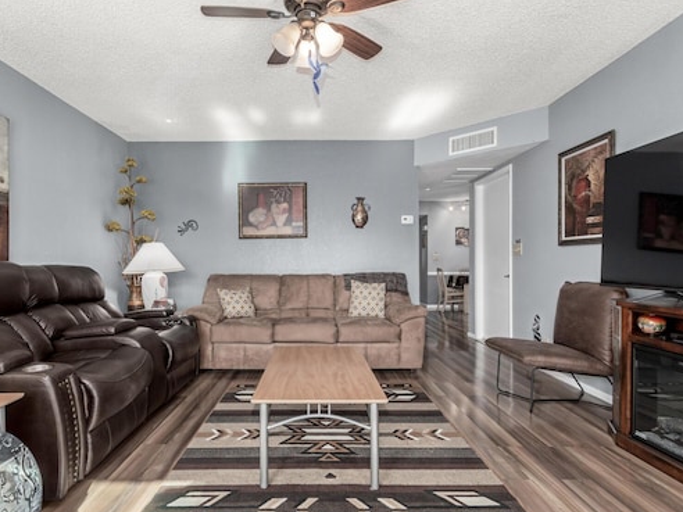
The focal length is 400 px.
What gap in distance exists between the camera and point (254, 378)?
12.4 feet

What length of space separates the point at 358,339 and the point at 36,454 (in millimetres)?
2769

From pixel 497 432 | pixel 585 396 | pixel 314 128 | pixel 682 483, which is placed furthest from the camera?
pixel 314 128

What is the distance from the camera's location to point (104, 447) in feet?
6.50

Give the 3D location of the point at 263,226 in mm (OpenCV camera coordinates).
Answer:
(-993, -359, 4888)

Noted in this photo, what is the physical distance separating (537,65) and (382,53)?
49.9 inches

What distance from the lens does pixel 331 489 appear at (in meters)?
1.91

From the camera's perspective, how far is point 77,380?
183 cm

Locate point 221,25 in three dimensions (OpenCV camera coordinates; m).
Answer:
(-0.76, -1.44, 2.48)

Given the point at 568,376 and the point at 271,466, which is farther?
the point at 568,376

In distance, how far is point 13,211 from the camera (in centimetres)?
285

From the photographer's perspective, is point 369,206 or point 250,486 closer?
point 250,486

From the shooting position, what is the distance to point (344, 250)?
197 inches

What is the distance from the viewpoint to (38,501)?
4.26 feet

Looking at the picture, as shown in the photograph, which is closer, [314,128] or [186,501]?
[186,501]

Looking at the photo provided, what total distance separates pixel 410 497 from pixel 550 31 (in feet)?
9.63

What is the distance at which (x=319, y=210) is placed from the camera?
16.3ft

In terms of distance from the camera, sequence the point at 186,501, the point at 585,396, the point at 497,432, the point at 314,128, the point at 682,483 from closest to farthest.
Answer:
1. the point at 186,501
2. the point at 682,483
3. the point at 497,432
4. the point at 585,396
5. the point at 314,128

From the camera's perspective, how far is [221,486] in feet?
6.20

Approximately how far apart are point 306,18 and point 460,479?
97.4 inches

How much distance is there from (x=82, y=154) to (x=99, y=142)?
38 cm

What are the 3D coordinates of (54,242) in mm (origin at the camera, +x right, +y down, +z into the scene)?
(-2531, -122, 3305)

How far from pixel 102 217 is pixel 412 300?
143 inches
